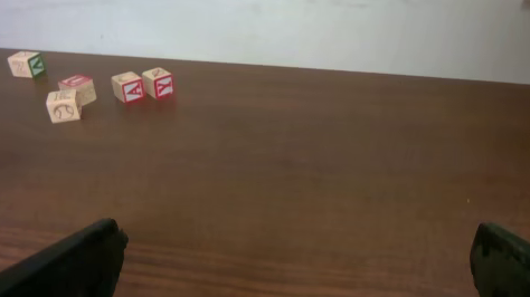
In the left-right direction, the pale pineapple-marked cube at (64, 105) is displaced from the claw by 28.0 cm left.
The camera depth at the pale pineapple-marked cube at (64, 105) is 43.3 cm.
